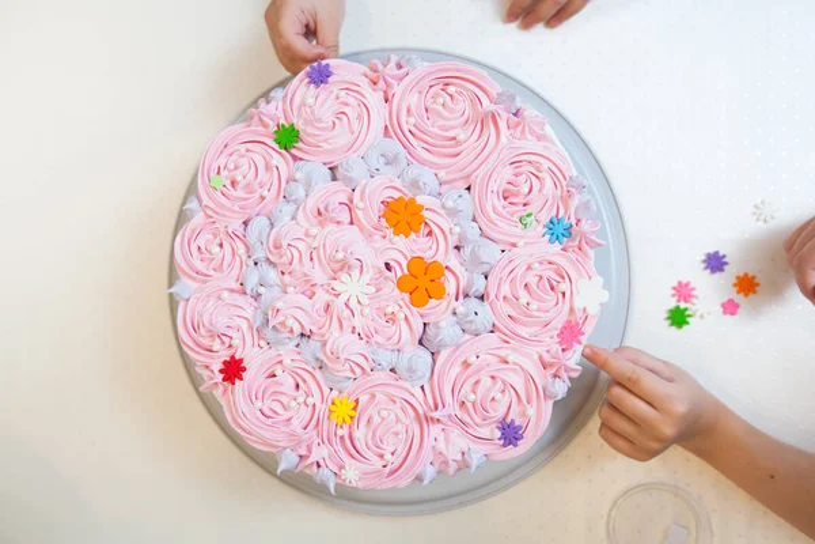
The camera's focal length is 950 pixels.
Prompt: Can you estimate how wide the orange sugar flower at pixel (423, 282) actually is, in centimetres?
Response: 3.3 cm

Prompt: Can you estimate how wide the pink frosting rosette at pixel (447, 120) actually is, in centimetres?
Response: 9.0 cm

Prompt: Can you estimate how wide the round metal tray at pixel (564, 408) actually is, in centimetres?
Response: 32.0 cm

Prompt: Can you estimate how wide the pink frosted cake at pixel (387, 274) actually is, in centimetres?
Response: 30.6 cm

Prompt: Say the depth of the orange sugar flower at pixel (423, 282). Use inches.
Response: 26.0 in

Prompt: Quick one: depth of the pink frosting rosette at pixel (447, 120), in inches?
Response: 26.7 in

